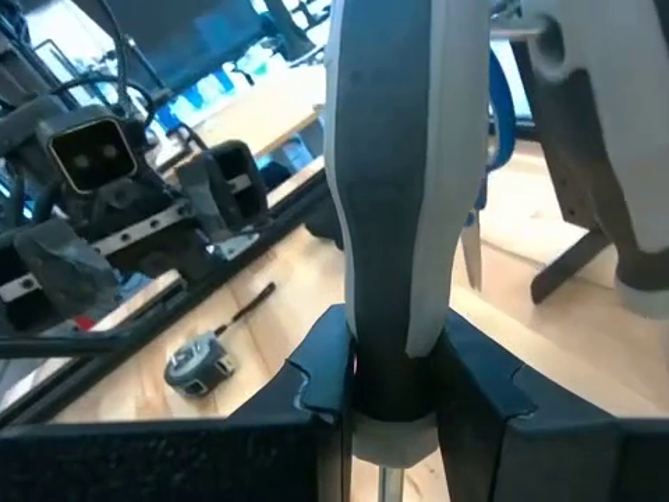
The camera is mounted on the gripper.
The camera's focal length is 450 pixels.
[INFO] the screwdriver at (403,209) camera depth: 3 inches
[INFO] camera-nearest of point (651,99) and point (187,133): point (651,99)
[INFO] closer to camera (point (436,260) vs point (567,303)): point (436,260)
[INFO] 3D dist point (436,260) to point (438,98): 1 inch
